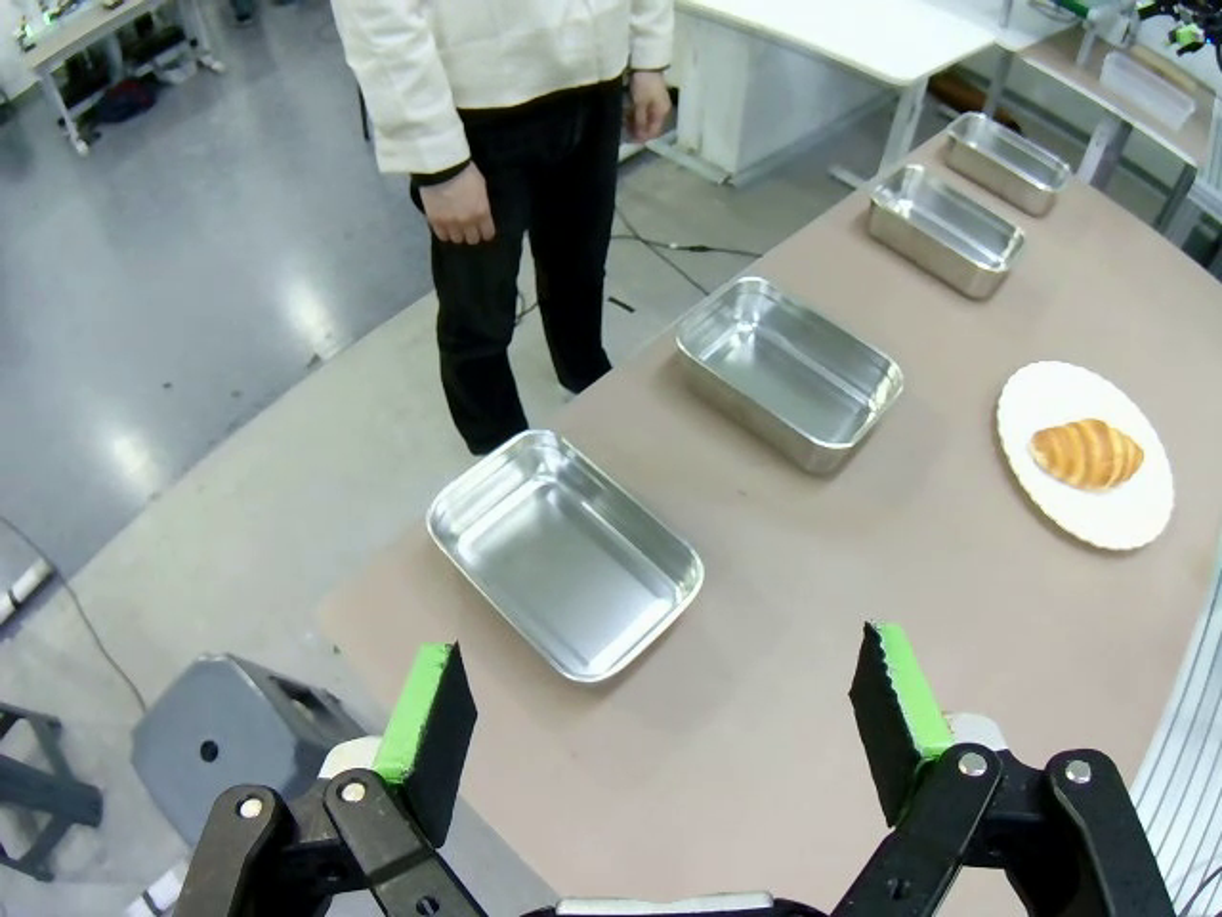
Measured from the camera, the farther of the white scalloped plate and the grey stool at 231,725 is the grey stool.
